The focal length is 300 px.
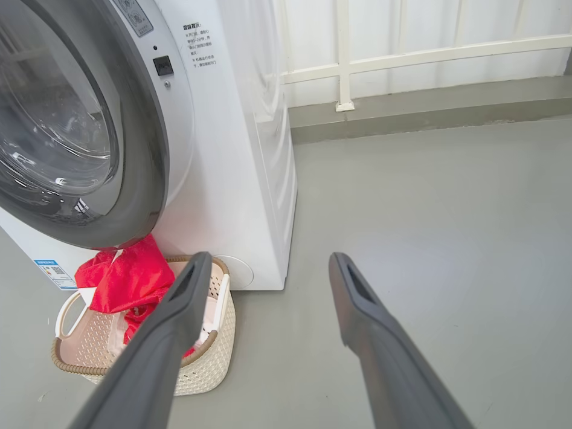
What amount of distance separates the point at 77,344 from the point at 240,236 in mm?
355

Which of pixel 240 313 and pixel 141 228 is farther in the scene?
pixel 240 313

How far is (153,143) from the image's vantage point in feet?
1.218

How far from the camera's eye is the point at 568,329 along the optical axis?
0.527m

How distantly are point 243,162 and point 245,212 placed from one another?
3.73 inches

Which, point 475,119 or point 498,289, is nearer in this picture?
point 498,289

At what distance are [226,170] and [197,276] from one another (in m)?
0.395

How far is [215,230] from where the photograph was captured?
0.547 m

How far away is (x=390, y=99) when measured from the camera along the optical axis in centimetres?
135.4

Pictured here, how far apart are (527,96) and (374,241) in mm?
928

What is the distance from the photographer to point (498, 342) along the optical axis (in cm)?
52.4

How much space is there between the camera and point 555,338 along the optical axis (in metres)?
0.516

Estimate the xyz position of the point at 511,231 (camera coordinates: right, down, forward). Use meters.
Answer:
(0.525, 0.041, 0.731)

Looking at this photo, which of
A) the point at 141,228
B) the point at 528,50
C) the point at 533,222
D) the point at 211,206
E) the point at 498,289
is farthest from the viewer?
the point at 528,50

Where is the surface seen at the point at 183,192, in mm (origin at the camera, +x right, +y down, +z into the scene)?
(-177, -38, 501)

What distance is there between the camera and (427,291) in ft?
2.062

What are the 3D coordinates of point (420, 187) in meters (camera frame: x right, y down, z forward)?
(0.395, -0.080, 0.928)

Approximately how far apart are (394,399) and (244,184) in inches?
17.26

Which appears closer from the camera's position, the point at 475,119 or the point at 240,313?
the point at 240,313

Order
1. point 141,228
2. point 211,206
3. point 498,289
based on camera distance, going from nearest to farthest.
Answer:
point 141,228
point 211,206
point 498,289

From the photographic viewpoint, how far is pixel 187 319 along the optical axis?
7.9 centimetres

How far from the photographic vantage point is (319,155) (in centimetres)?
118.7

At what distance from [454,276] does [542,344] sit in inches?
7.18
